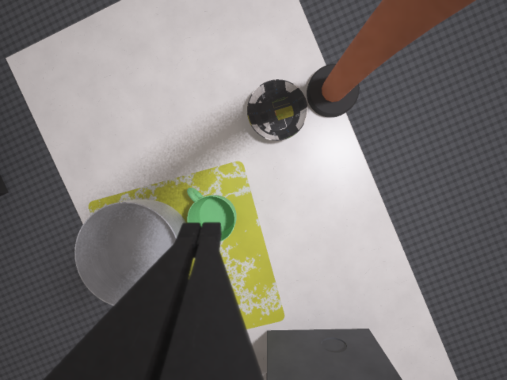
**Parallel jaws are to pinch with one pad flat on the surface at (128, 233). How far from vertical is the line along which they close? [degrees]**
0

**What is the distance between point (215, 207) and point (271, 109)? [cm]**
21.0

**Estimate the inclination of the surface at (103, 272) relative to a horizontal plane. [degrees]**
86

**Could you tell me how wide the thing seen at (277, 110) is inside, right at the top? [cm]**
10.2

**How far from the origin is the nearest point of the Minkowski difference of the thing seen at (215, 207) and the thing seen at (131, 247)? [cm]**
1.7

